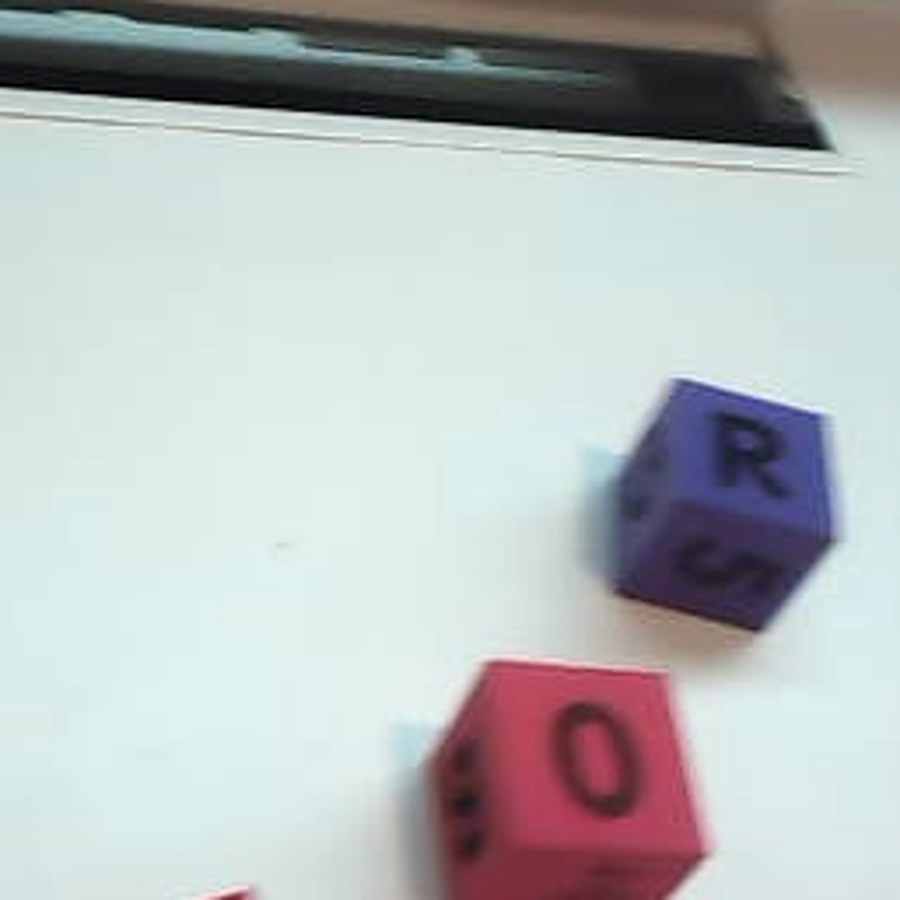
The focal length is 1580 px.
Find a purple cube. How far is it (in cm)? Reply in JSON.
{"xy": [723, 523], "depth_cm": 46.1}
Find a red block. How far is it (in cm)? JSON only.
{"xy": [569, 824], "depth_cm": 37.5}
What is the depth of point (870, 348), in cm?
60.3
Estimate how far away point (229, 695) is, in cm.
43.6
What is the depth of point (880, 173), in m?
0.69
